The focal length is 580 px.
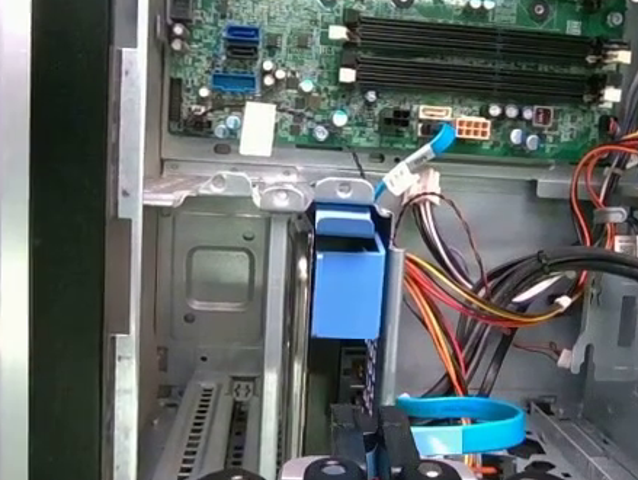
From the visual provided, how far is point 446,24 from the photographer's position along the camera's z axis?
0.29 m

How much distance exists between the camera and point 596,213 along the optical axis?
301mm

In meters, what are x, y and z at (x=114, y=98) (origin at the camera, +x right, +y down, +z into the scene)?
(-0.052, -0.036, 0.145)

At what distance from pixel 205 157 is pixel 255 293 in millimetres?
80

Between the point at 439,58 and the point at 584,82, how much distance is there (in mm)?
80

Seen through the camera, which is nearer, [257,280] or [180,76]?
[180,76]

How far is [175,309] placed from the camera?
1.058 feet

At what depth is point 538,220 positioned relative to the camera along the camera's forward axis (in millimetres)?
328

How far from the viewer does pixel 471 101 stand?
30.1 centimetres

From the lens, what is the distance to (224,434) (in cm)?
26.1

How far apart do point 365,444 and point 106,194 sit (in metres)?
0.09

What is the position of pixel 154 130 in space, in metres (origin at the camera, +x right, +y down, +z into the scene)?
(-0.079, -0.053, 0.277)

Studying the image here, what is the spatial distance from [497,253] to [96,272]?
242mm

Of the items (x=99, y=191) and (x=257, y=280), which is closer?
(x=99, y=191)

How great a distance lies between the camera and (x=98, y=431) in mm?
155

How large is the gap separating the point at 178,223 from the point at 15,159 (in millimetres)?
94

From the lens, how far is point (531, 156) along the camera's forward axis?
31.2 centimetres

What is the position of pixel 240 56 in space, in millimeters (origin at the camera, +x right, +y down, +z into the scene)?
(-40, -93, 286)

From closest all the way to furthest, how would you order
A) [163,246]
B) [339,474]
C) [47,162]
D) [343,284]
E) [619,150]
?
[339,474] → [47,162] → [343,284] → [619,150] → [163,246]

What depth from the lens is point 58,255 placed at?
5.79 inches

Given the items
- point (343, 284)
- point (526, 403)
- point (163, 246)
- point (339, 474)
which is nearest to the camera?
point (339, 474)

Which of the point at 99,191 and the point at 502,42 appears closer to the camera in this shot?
the point at 99,191

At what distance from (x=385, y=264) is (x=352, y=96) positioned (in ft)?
0.47
